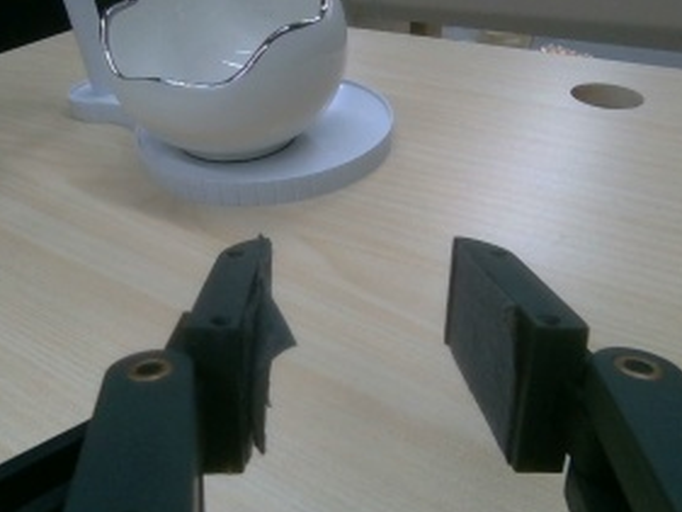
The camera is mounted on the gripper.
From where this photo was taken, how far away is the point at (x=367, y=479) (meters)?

about 0.170 meters

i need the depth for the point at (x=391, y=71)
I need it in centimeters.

about 44.5 centimeters

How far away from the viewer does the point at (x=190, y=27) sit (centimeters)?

about 32.0 centimeters

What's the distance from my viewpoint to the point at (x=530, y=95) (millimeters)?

about 402 millimeters

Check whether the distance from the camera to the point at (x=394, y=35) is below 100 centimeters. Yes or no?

yes

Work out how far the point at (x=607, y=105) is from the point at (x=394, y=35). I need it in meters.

about 0.222 meters

